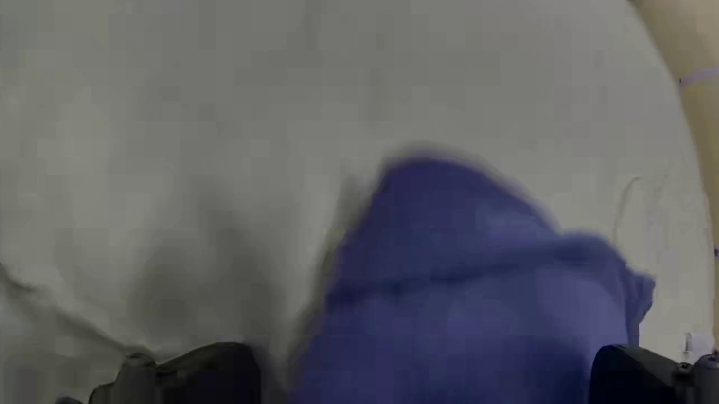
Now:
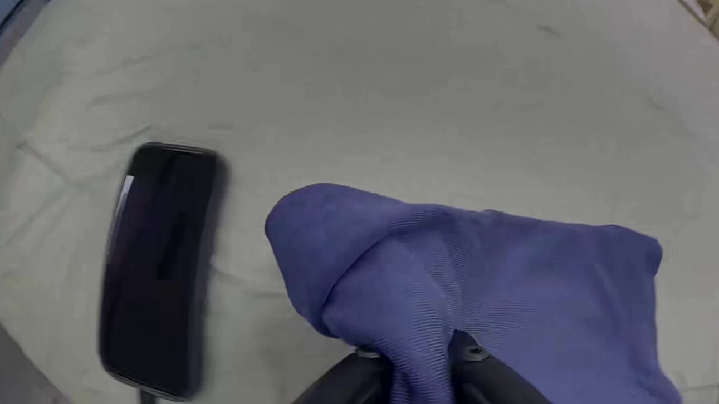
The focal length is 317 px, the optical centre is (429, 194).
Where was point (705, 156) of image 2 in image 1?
[536, 7]
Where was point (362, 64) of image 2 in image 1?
out of view
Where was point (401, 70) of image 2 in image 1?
out of view
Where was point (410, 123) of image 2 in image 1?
out of view
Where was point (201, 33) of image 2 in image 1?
out of view
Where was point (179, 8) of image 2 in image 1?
out of view
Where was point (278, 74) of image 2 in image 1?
out of view
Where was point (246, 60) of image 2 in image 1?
out of view
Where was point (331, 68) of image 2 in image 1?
out of view
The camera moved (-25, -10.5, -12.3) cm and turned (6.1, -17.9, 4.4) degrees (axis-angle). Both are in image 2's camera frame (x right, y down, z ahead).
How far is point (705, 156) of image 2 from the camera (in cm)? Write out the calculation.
Match in image 1: (536, 7)
Lens distortion: too large to triangulate
Estimated depth ≈ 35.8 cm
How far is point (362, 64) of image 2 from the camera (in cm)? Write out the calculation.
Match in image 1: out of view, so can't triangulate
Estimated depth ≈ 22.0 cm
